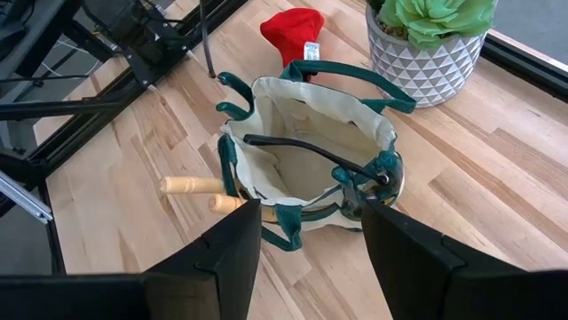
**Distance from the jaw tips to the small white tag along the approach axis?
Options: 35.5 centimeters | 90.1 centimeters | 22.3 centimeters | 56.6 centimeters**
35.5 centimeters

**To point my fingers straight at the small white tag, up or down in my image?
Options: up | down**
up

